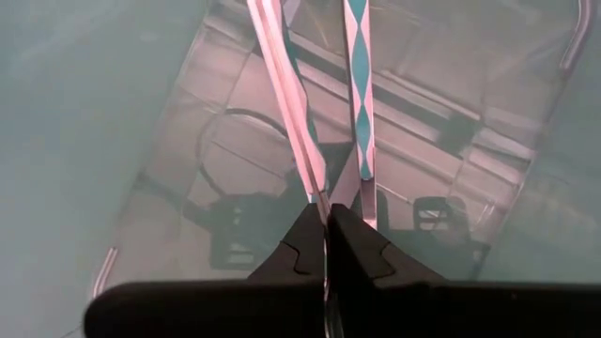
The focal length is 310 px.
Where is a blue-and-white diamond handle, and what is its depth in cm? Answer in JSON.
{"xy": [269, 26], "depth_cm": 13.5}
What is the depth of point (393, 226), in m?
0.129
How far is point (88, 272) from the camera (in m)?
0.148
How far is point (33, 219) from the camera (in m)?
0.151
